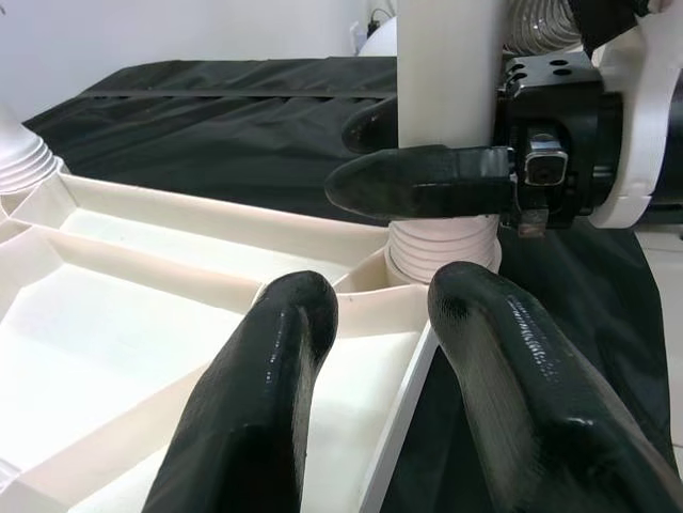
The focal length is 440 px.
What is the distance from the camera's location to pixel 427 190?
0.458 feet

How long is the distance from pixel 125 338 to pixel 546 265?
0.247m

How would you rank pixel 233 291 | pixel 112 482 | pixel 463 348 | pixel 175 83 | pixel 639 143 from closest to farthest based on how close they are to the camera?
pixel 463 348
pixel 639 143
pixel 112 482
pixel 233 291
pixel 175 83

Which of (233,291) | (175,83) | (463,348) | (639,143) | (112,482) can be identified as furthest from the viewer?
(175,83)

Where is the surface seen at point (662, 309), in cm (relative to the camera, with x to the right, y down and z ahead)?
(16.5, 2.8, 22.2)

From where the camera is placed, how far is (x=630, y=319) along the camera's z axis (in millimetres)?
214

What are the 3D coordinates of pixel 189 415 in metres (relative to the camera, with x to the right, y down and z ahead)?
(-0.023, 0.023, 0.062)

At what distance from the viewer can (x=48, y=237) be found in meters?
0.287

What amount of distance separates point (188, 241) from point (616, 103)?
0.248 meters

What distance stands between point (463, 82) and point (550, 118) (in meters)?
0.030

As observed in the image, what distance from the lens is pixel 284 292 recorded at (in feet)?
0.276

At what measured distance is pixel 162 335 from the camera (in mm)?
241

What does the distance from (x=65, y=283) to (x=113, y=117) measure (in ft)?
0.997

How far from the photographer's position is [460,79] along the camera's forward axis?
0.446 ft

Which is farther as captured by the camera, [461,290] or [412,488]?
[412,488]

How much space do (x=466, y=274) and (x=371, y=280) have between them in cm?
13.5

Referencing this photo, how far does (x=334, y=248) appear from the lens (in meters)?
0.253

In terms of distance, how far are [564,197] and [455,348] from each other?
3.41 inches

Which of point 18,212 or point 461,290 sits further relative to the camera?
point 18,212

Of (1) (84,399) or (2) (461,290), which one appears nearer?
(2) (461,290)

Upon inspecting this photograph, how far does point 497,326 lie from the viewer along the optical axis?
6.9 cm

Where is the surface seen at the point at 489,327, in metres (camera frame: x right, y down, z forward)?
(0.024, 0.012, 0.071)

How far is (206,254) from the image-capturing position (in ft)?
0.894
